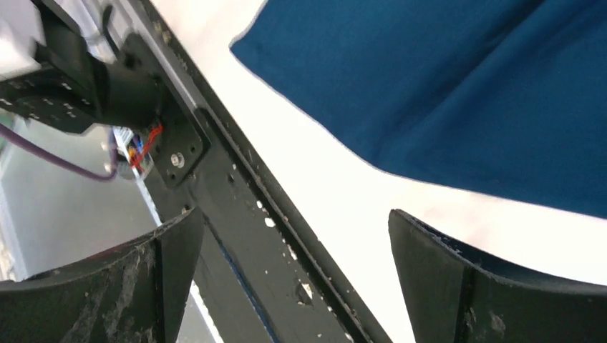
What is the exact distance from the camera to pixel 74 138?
17.42 inches

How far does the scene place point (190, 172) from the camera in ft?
1.02

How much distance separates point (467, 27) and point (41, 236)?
63.2 centimetres

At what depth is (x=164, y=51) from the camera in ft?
1.11

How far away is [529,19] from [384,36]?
0.08 metres

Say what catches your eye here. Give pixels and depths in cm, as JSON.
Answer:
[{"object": "black rail", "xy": [237, 207], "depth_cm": 28.0}]

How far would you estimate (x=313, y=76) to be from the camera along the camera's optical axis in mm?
241

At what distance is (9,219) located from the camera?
1.845ft

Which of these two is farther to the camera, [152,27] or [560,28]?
[152,27]

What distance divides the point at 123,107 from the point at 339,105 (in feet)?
0.69

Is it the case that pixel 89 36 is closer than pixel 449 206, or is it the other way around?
pixel 449 206

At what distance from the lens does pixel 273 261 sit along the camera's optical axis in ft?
0.85

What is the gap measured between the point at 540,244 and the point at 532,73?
0.308 ft

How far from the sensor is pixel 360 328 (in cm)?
22.2

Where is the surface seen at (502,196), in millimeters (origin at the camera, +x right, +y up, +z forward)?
(114, -13, 176)

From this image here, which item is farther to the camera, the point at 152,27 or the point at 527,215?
the point at 152,27

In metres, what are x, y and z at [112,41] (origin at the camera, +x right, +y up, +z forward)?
(-0.242, 0.167, 0.385)

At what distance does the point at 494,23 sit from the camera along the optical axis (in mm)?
179
